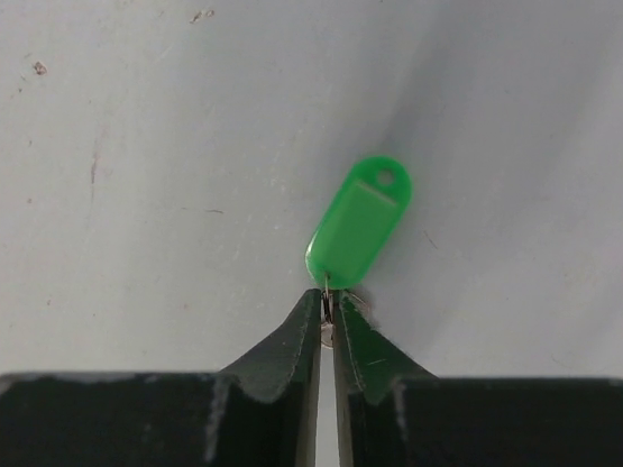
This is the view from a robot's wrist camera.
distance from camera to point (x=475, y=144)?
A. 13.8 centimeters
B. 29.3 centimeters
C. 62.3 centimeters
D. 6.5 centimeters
A
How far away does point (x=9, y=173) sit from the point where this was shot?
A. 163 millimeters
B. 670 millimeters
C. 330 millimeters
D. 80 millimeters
A
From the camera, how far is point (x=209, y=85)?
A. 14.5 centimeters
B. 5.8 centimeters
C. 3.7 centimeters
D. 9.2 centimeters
A
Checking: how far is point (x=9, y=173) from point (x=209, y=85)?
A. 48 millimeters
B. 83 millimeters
B
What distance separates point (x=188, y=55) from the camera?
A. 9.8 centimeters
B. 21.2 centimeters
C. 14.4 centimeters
C
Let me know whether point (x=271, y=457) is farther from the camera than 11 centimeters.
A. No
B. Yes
A
